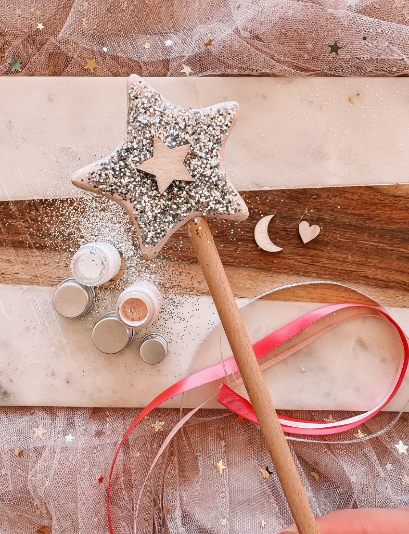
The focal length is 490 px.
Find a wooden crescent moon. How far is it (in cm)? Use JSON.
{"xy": [264, 235], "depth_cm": 26.9}
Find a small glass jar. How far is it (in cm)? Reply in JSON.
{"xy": [95, 263], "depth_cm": 25.3}
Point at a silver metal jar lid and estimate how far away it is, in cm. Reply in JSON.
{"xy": [111, 334], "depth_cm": 26.3}
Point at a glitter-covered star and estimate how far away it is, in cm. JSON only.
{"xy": [179, 191], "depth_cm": 21.9}
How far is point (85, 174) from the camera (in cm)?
22.1
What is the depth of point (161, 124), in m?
0.216
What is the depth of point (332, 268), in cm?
27.2
